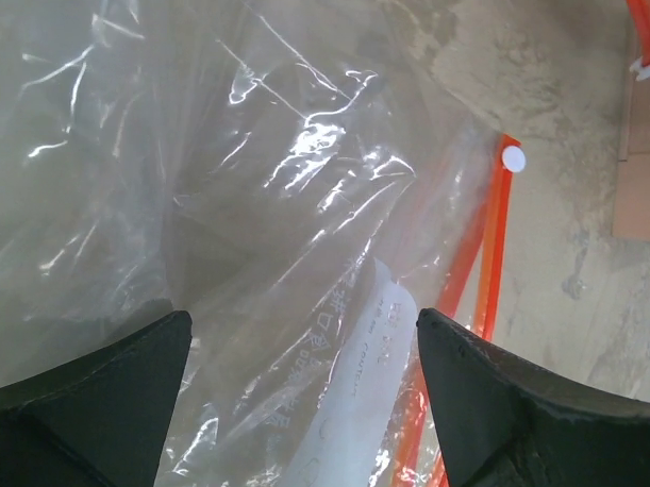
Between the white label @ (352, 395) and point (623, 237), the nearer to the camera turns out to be the white label @ (352, 395).
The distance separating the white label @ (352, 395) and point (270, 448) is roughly 4.8 centimeters.
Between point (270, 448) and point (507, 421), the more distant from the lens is point (270, 448).
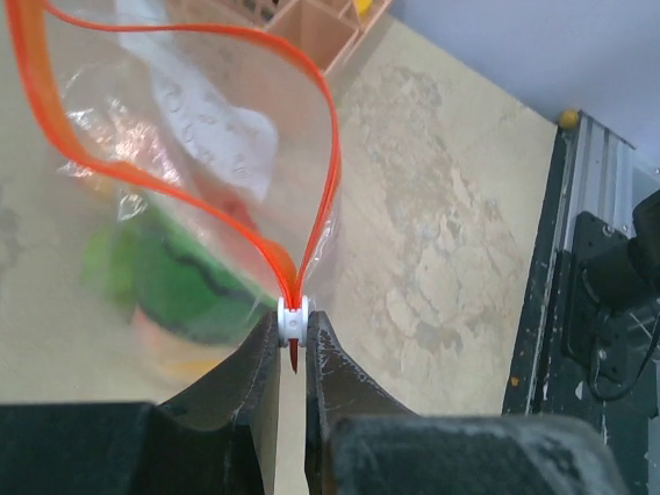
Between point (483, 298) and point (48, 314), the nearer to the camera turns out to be point (48, 314).
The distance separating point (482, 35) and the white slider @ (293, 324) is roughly 63.2 centimeters.
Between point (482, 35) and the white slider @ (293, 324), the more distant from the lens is point (482, 35).
